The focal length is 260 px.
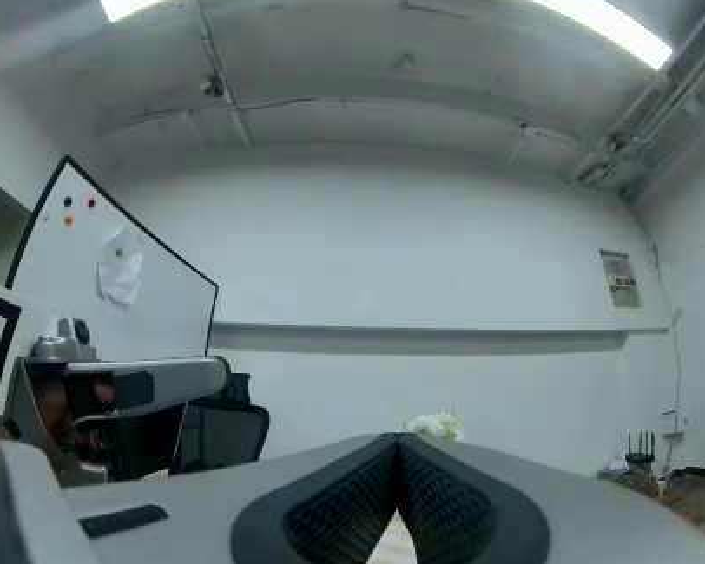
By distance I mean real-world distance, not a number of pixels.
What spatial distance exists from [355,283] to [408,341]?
525 mm

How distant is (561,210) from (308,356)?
8.006 feet

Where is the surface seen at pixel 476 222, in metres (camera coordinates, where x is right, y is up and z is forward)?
(0.927, 0.469, 1.833)

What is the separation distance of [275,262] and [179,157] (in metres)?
1.70

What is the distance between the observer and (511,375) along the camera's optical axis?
1.53 meters

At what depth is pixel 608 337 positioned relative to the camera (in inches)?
60.63

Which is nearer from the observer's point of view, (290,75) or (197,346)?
(197,346)

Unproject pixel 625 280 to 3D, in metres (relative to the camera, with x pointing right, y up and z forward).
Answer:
(2.411, 0.083, 1.577)

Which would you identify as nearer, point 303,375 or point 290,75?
point 303,375

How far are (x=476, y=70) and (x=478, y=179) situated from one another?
886 millimetres

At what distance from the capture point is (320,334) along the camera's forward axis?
5.741 ft

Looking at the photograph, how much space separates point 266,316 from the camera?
1.66m

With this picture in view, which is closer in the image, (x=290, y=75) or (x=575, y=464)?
(x=575, y=464)

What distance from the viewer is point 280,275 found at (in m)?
1.76

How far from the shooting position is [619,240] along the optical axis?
1.73 m

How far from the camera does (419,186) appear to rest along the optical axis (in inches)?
78.01

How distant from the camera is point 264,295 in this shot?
171.1 cm

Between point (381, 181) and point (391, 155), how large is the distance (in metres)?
0.32

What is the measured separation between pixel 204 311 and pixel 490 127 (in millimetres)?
2523

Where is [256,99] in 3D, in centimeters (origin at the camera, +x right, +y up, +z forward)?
(-80.9, 145.1, 189.9)

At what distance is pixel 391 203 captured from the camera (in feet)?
6.31
